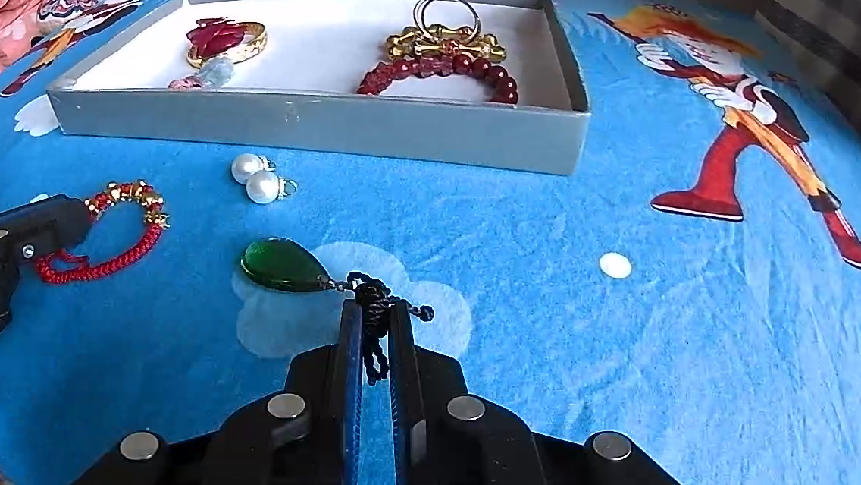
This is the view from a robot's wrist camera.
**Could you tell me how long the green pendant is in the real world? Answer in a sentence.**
The physical length of the green pendant comes to roughly 3.1 centimeters.

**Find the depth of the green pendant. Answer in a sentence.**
The camera's distance to the green pendant comes out to 16.0 centimeters.

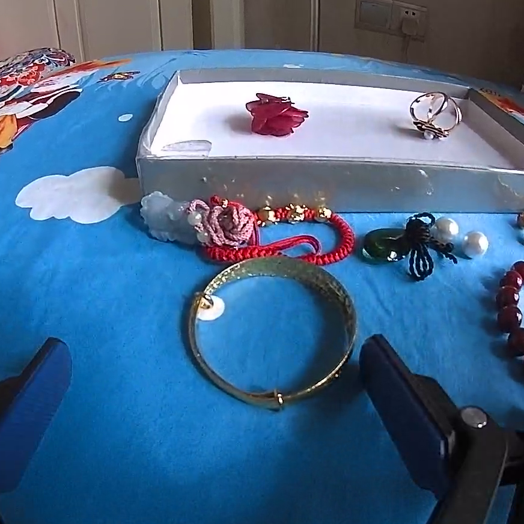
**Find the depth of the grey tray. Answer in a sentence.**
The camera's distance to the grey tray comes out to 16.8 centimeters.

